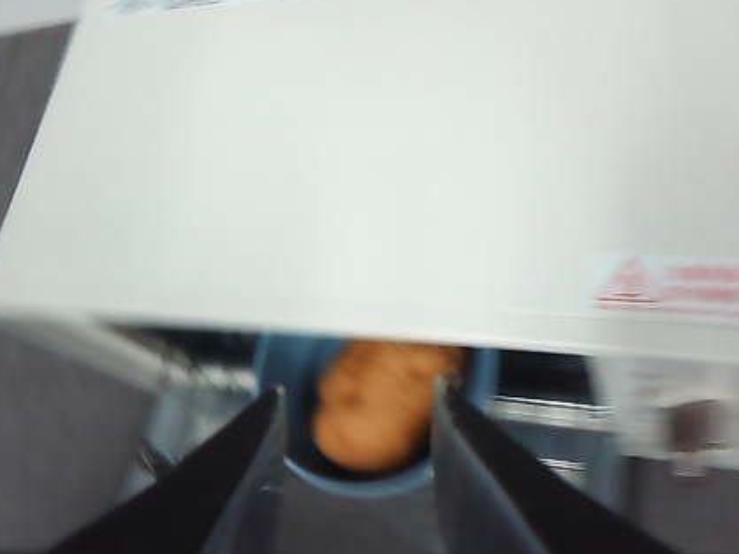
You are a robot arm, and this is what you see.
Operator: Between point <475, 396> and the orange-brown potato at pixel <375, 401>, what's the distance (cm)?
Robot: The vector from point <475, 396> to the orange-brown potato at pixel <375, 401> has a length of 4.8 centimetres.
Operator: If you stretched a string from point <247, 90> straight to point <229, 99>, how long would it be (cm)?
Robot: As the crow flies, point <247, 90> to point <229, 99> is 0.9 centimetres.
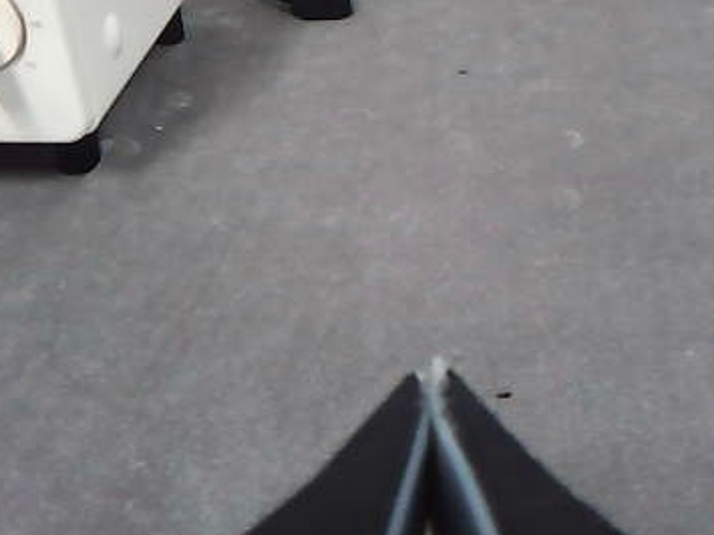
Operator: Between point <680, 33> and point <417, 29>, what's the distance (cm)?
Robot: The vector from point <680, 33> to point <417, 29> has a length of 15.5 centimetres.
Operator: If you stretched a string from point <73, 453> straight to point <602, 381>, how long would it be (cm)?
Robot: As the crow flies, point <73, 453> to point <602, 381> is 16.5 centimetres.
